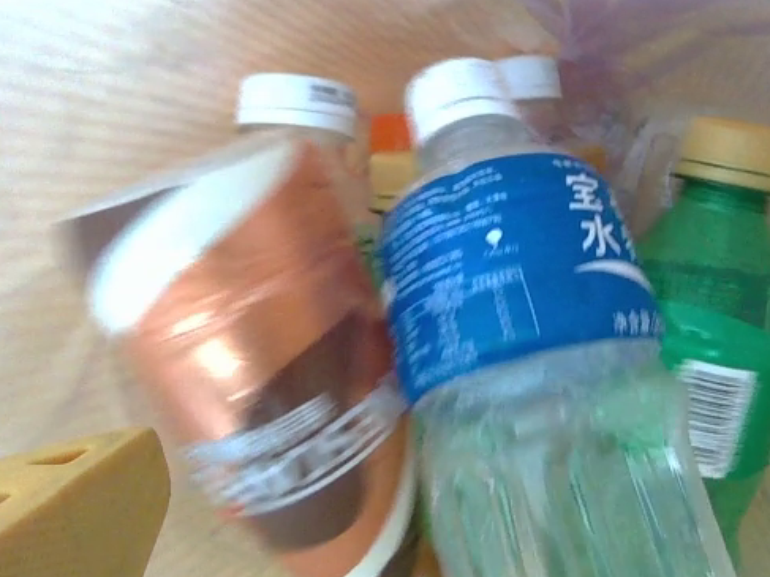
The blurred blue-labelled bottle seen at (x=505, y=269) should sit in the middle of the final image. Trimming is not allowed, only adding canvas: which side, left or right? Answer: right
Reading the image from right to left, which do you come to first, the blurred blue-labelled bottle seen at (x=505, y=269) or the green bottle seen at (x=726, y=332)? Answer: the green bottle
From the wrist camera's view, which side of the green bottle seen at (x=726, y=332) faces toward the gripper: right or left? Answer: left
